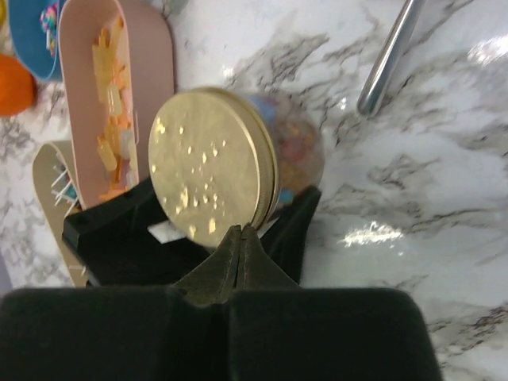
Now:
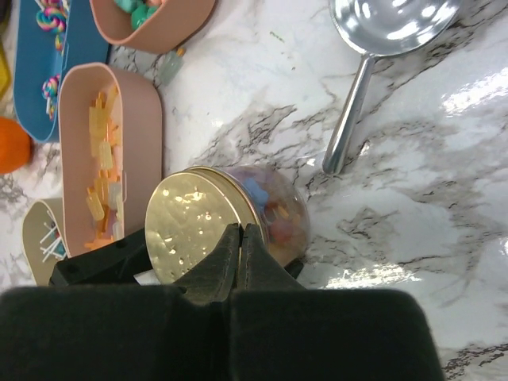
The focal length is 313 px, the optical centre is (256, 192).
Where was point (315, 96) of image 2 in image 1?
[352, 23]
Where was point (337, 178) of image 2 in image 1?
[372, 121]
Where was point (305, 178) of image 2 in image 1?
[334, 121]
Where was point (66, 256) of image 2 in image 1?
[78, 201]
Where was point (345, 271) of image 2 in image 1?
[373, 224]
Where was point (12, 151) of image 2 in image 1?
[14, 91]
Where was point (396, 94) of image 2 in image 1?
[455, 17]
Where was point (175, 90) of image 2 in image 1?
[188, 19]
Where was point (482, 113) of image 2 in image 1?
out of view
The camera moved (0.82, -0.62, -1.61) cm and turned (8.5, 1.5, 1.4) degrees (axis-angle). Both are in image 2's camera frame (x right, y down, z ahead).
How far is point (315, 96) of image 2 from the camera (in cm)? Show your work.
In image 1: (352, 23)
Lens distortion: small
Without the rotation = (352, 23) rotated by (-8.5, -1.5, -1.4) degrees = (334, 78)
Parallax in x = 334 − 315 = 19 px
Pixels from centre = 334 − 256 = 78 px
Depth = (focal length × move right − pixels from centre × move ahead) ÷ parallax = (313 × 0.82 − 78 × (-1.61)) ÷ 19 = (256.66 − (-125.58)) ÷ 19 = 382.24 ÷ 19 = 20.1 cm
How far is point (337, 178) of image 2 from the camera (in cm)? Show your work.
In image 1: (372, 121)
Lens distortion: small
Without the rotation = (372, 121) rotated by (-8.5, -1.5, -1.4) degrees = (359, 166)
Parallax in x = 359 − 337 = 22 px
Pixels from centre = 359 − 256 = 103 px
Depth = (focal length × move right − pixels from centre × move ahead) ÷ parallax = (313 × 0.82 − 103 × (-1.61)) ÷ 22 = (256.66 − (-165.83)) ÷ 22 = 422.49 ÷ 22 = 19.2 cm
